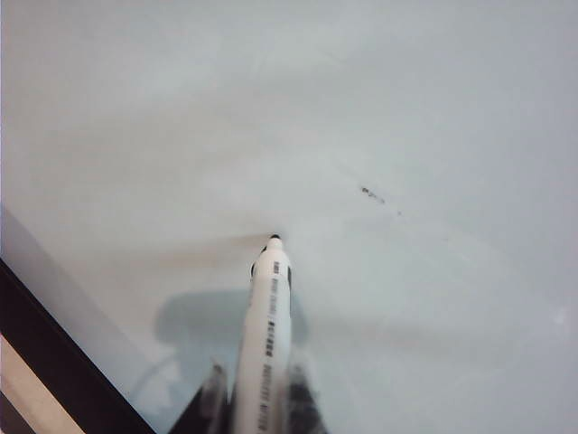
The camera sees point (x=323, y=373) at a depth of 20 cm.
